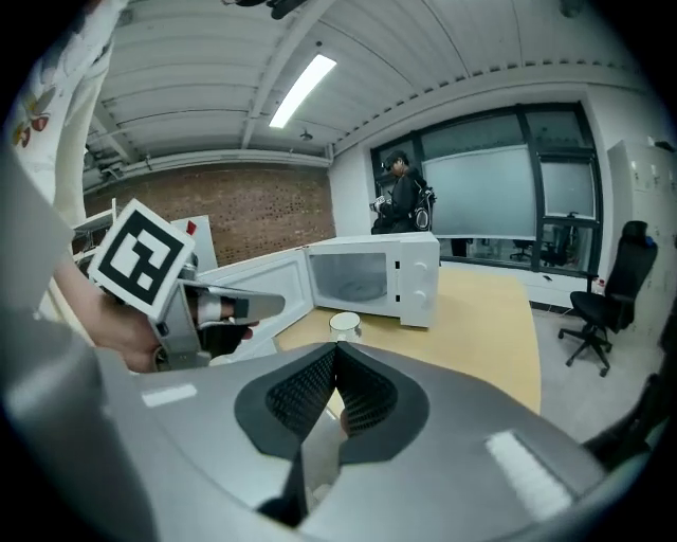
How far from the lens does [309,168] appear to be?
3.202m

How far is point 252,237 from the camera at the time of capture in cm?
272.0

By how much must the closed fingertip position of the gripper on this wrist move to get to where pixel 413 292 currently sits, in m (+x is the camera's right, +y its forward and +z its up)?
(0.204, 0.297, -0.017)

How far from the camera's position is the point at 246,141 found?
199.3cm

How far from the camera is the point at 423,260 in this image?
0.369 metres

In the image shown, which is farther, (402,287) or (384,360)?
(402,287)

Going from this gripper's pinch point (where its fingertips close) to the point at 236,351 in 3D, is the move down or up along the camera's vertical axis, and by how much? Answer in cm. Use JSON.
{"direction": "down", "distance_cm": 17.4}

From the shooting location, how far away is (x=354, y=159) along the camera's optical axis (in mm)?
2841

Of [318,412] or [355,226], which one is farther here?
[355,226]

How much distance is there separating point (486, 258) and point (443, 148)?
5.835ft

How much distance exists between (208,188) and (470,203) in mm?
4121

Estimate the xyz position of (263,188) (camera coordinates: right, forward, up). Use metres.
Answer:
(-1.445, 2.720, 1.486)

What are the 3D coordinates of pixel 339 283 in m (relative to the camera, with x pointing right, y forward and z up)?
(-0.003, 0.722, -0.075)

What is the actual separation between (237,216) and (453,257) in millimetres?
3714

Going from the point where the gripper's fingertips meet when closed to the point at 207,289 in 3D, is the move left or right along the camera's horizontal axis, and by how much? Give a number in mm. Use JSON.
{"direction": "left", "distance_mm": 106}

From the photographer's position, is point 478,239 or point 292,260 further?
point 478,239

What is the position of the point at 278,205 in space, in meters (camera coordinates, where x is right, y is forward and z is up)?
(-1.202, 2.941, 1.201)

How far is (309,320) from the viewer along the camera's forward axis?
21.82 inches

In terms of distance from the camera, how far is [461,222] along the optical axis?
197.5 cm

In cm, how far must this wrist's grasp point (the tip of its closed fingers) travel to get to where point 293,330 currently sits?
44.8

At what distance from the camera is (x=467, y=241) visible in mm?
2018

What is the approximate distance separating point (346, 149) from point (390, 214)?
2503 mm

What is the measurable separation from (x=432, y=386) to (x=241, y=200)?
329.6 cm

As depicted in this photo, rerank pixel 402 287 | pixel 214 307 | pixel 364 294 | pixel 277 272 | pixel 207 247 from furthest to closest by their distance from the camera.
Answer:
pixel 207 247, pixel 364 294, pixel 277 272, pixel 402 287, pixel 214 307

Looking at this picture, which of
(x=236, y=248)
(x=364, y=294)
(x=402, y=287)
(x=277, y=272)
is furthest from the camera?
(x=236, y=248)

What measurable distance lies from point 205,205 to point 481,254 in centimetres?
444.1

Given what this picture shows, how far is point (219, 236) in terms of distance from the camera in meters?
2.366
